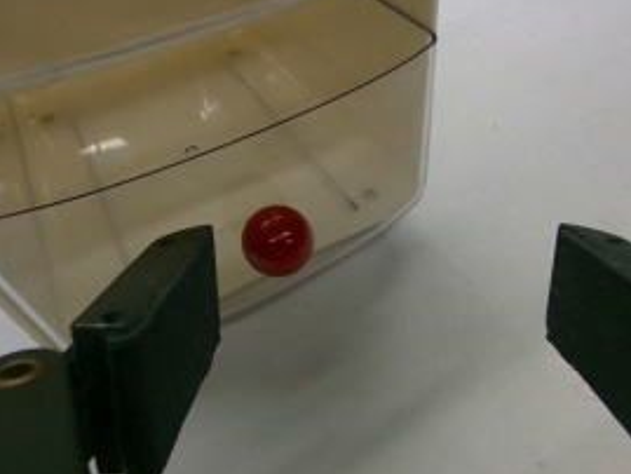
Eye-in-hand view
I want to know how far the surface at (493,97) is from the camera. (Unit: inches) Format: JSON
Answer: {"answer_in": 9.6}
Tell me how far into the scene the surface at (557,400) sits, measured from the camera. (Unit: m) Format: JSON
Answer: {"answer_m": 0.146}
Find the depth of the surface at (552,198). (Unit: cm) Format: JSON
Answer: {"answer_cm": 19.6}
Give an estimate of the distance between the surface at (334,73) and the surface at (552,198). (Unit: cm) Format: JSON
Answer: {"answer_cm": 9.9}
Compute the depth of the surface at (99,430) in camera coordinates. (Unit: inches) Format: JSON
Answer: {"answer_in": 2.7}
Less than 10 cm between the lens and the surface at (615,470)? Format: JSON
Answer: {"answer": false}
